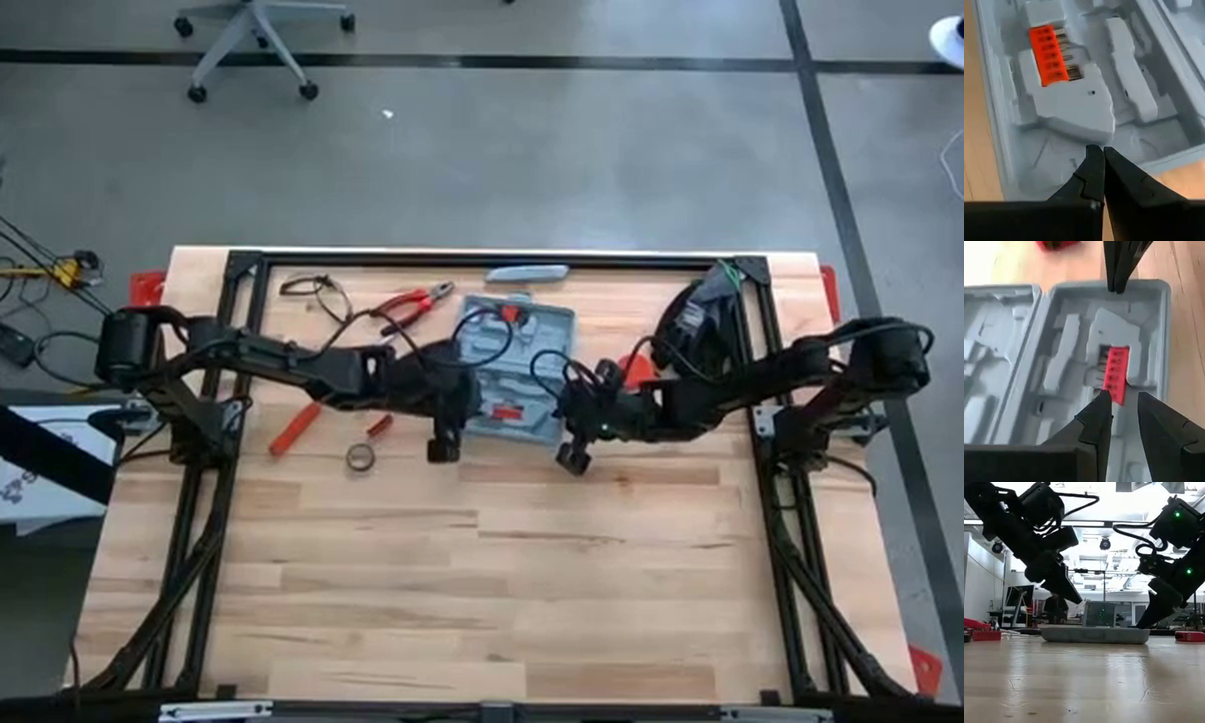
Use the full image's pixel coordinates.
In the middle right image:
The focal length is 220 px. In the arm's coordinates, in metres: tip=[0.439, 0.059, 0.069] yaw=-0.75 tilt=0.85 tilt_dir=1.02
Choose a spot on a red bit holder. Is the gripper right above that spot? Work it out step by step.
Red bit holder: at (1115, 373)
Where the gripper would land: (1138, 424)
Error right in the image ≈ -0.015 m
Error up in the image ≈ 0.039 m
Image right, in the arm's axes = (cos(yaw), sin(yaw)) = (cos(-0.75), sin(-0.75)) = (0.732, -0.682)
Image up, in the arm's axes = (-sin(yaw), cos(yaw)) = (0.682, 0.732)
Move = error right × image right + error up × image up = -0.015 × (0.732, -0.682) + 0.039 × (0.682, 0.732) = (0.016, 0.039) m
Target = tip + move = (0.439, 0.059) + (0.016, 0.039) = (0.455, 0.098) m
Distance to move = √(0.016² + 0.039²) = 0.042 m
Lined up (within 0.02 m)? 0.042 ≥ 0.02, so no
